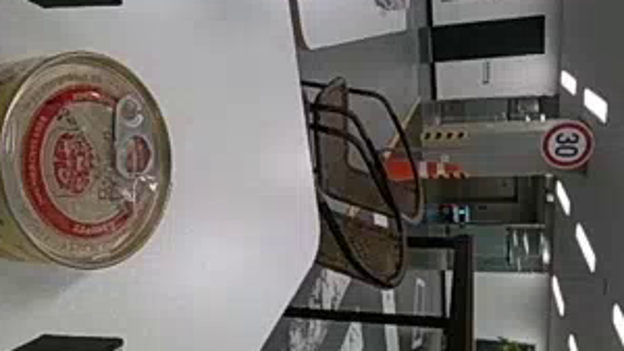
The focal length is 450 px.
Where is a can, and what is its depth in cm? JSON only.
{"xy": [67, 158], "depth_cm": 14.8}
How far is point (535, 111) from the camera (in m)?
7.85
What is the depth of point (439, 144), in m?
6.15
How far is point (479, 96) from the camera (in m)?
8.16
